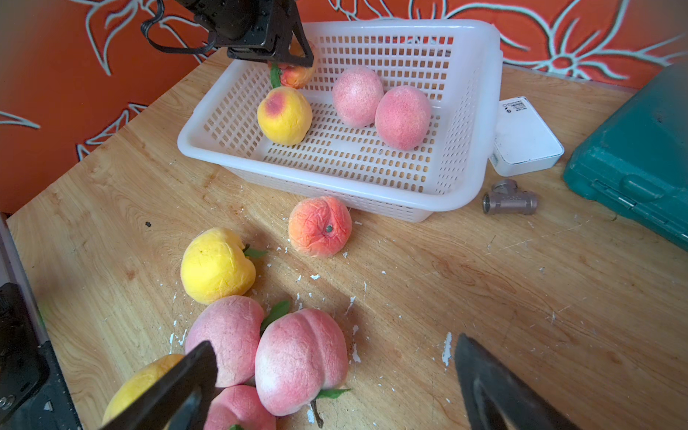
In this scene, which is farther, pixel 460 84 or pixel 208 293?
pixel 460 84

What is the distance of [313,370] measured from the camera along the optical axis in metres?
0.193

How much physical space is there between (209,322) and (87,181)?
480 millimetres

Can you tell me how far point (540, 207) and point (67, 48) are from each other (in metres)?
0.838

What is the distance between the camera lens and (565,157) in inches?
12.63

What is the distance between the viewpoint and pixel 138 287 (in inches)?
13.19

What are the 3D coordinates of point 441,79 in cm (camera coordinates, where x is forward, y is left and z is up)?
(35.9, -14.0, 18.2)

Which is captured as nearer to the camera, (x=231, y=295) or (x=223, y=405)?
(x=223, y=405)

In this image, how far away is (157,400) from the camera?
68mm

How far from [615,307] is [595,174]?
12.3 cm

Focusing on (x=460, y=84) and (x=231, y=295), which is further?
(x=460, y=84)

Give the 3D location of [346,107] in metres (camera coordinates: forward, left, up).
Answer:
(0.348, -0.002, 0.141)

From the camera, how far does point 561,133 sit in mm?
338

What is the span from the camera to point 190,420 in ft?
0.269

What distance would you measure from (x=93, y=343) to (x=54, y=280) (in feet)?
0.489

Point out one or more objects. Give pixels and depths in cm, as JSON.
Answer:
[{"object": "white box", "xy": [524, 136], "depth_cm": 31.9}, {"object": "yellow peach", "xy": [284, 116], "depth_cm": 35.4}, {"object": "brass fitting", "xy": [508, 198], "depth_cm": 28.3}]

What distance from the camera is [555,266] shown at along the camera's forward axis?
26.5cm

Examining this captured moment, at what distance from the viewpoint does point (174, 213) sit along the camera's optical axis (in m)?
0.389
